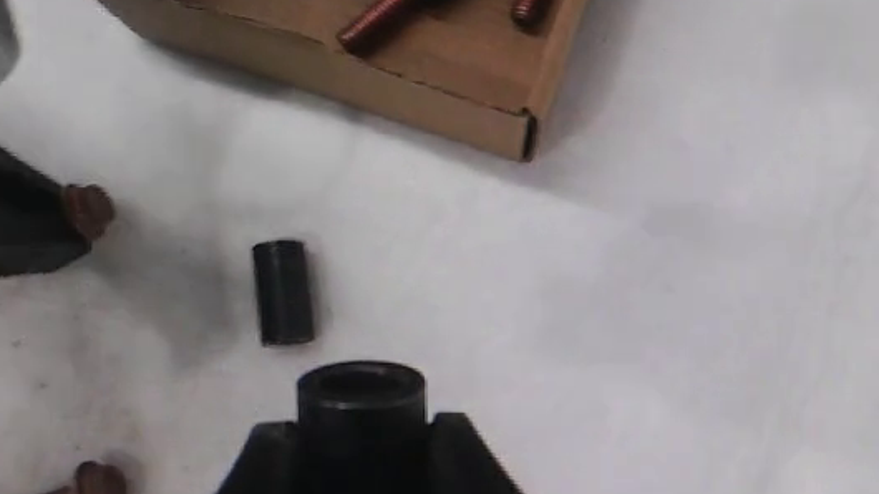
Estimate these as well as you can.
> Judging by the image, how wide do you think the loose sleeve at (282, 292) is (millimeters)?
It measures about 18 mm.
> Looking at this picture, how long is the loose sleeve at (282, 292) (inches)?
It comes to about 1.3 in.
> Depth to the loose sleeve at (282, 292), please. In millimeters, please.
Depth: 258 mm.
